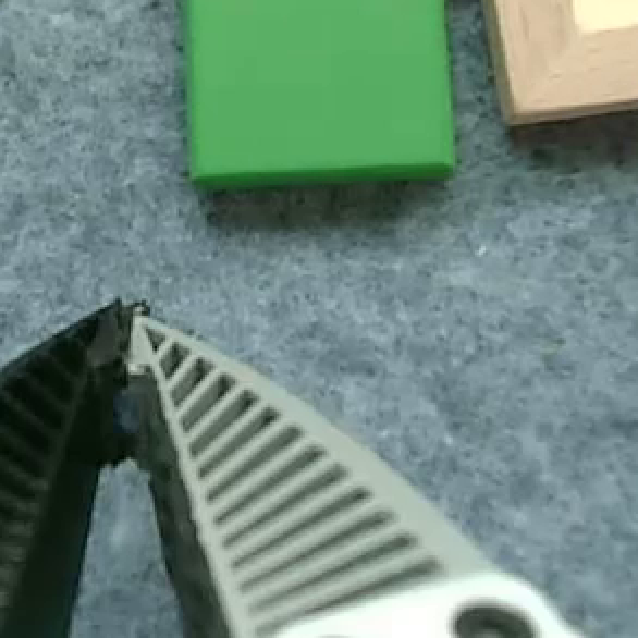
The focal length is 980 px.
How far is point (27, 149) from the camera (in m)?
0.145
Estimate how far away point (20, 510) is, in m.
0.091
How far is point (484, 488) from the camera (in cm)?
12.9
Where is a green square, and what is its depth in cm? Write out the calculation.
Pixel: (316, 20)
Edges: (188, 58), (447, 46)
Size in the image = sqrt((447 - 188)^2 + (58 - 46)^2) = 259 px
Physical size ≈ 3.4 cm
Depth = focal length * physical size / size in the image = 980 * 3.4 / 259 = 12.9 cm
